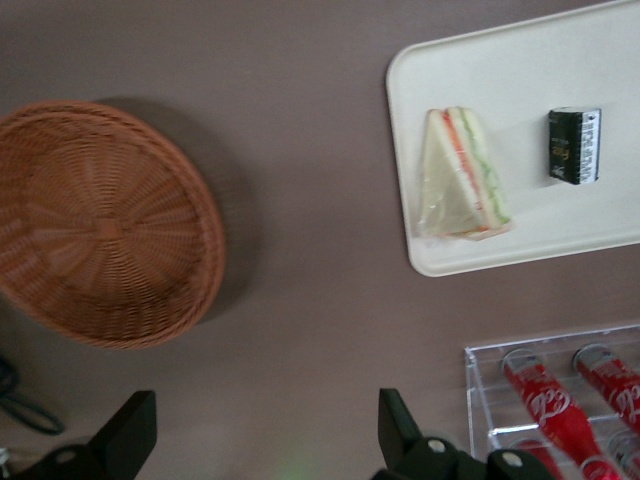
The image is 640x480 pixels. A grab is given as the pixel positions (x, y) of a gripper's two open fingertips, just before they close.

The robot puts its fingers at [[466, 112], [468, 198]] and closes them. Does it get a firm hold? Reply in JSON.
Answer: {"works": false, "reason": "finger_hits_object"}

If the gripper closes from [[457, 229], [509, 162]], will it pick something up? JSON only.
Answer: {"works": false, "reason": "slips"}

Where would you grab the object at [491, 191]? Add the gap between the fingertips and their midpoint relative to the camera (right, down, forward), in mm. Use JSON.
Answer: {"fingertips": [[424, 156], [510, 157]], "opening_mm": 88, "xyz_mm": [148, -90, 395]}

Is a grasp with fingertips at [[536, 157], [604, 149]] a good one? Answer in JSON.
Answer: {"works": true}

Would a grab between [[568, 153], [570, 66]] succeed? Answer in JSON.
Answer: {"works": false, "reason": "finger_hits_object"}

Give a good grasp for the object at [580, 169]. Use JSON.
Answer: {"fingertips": [[569, 185], [579, 98]]}

